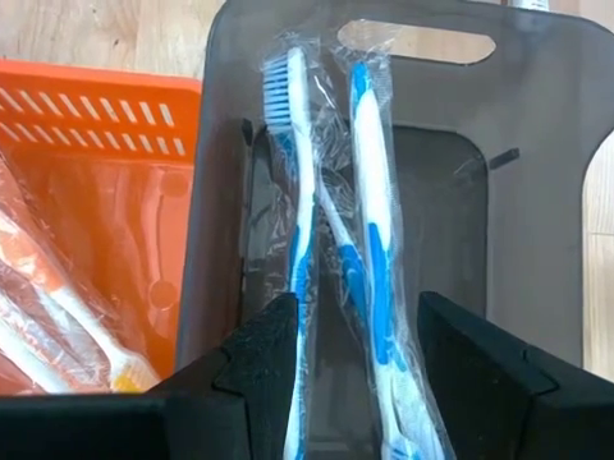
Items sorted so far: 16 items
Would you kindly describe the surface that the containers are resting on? They are resting on a light surface with a wood-grain look.
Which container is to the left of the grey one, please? The orange bin
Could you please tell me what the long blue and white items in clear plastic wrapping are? Toothbrushes
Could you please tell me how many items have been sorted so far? 16 items
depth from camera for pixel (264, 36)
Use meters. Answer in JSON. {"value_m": 0.135}
